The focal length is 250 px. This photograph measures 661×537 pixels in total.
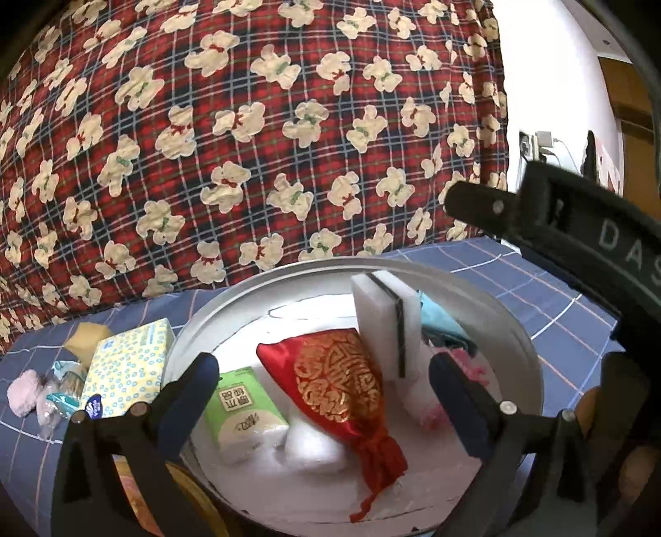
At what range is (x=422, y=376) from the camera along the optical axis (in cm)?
15.3

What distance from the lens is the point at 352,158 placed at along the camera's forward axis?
373 mm

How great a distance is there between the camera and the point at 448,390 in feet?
0.28

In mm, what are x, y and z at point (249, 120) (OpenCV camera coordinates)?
(-102, -224, 287)

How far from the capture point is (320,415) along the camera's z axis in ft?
0.41

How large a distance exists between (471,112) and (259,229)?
50.9 cm

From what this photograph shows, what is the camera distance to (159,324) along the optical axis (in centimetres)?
20.6

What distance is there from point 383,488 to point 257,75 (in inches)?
17.70

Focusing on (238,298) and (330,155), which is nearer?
(238,298)

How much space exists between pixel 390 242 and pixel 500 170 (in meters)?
0.33

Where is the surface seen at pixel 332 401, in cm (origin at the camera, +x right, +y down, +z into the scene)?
(0.5, 6.4, 12.6)

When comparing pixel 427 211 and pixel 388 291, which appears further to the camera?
pixel 427 211

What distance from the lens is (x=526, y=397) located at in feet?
0.39

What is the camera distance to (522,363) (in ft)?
0.45

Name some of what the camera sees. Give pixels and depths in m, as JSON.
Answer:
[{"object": "green tissue pack", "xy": [244, 409], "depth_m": 0.147}, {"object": "yellow dotted tissue box", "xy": [128, 368], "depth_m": 0.150}, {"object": "round white basin", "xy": [525, 351], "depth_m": 0.136}, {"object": "red-and-gold satin pouch", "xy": [343, 384], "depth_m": 0.132}, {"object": "white sponge block", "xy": [384, 314], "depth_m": 0.137}]

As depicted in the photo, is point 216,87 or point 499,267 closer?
point 216,87

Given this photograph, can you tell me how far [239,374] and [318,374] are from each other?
7.7 centimetres

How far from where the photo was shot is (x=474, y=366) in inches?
5.86
